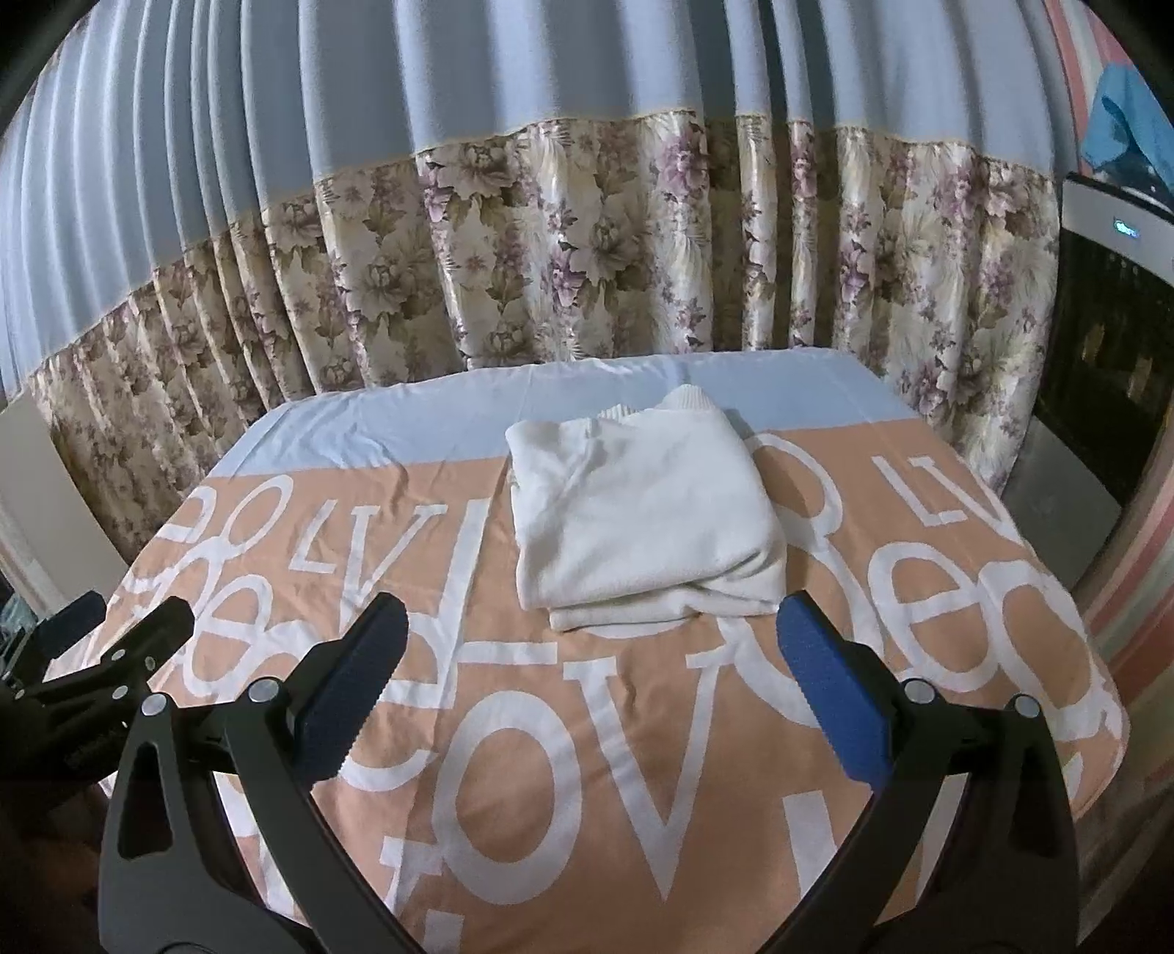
The white garment: how wide? [mm] Leave out the unit.
183
How far does the camera sit from the white garment? [mm] Leave out the unit.
313
